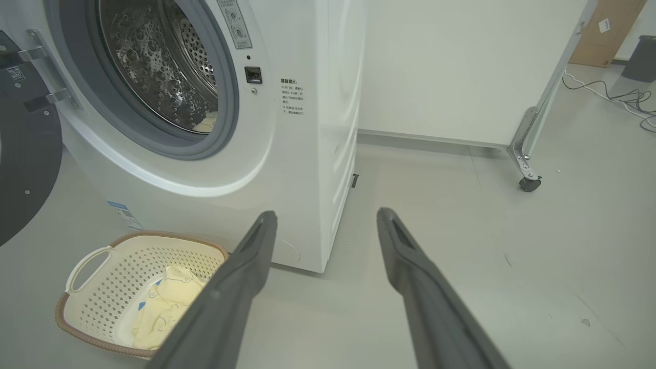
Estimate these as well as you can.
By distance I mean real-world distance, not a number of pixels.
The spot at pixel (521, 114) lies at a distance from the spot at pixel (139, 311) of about 123.9 cm.
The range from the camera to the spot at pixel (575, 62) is 186.7 cm.
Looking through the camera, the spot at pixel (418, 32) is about 76.7 cm away.
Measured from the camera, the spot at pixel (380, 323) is 52.9 cm away.
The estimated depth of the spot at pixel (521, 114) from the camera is 86.2 cm.
